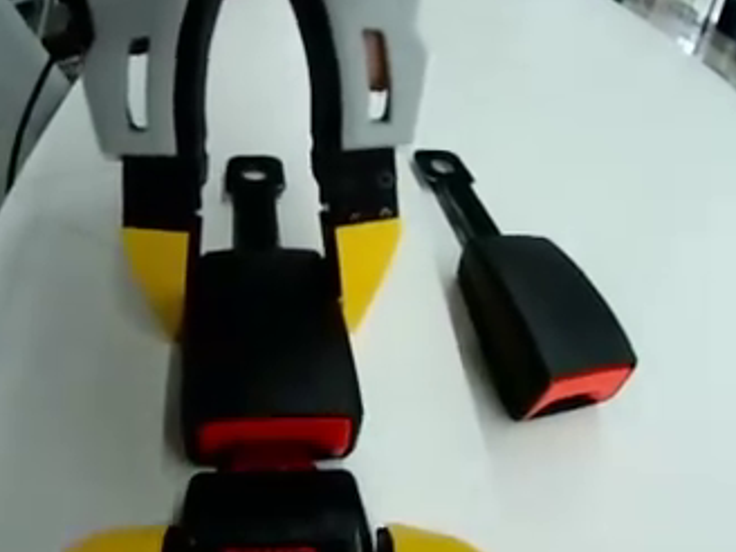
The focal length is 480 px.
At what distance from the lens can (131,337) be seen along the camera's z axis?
154mm

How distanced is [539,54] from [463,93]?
203mm

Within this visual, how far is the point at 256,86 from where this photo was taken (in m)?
0.29

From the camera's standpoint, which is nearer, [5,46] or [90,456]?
[90,456]

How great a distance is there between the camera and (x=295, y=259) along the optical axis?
163 mm

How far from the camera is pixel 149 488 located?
0.12 metres

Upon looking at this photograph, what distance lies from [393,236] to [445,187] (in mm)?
95

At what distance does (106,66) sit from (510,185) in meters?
0.22

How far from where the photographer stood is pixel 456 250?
0.706 feet

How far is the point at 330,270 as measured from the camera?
0.16 m

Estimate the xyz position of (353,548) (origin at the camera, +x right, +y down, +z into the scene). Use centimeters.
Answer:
(-0.1, 6.4, 10.0)

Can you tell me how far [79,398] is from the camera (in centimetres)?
13.4

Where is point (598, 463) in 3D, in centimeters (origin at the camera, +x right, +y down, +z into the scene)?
(9.2, 6.7, 15.7)

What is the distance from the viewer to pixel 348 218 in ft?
0.47

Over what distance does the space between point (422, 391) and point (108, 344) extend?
0.373 feet

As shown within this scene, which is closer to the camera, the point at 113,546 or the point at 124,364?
the point at 113,546

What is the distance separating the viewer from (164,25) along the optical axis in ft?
0.34

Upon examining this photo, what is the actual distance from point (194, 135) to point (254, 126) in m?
0.14

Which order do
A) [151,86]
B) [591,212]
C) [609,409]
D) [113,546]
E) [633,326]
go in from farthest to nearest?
[591,212] → [633,326] → [609,409] → [151,86] → [113,546]

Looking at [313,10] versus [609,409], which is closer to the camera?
[313,10]

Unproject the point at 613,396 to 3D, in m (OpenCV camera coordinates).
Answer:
(0.098, 0.043, 0.163)

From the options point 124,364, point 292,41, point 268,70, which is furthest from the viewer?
point 292,41

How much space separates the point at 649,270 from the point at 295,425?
22.4cm
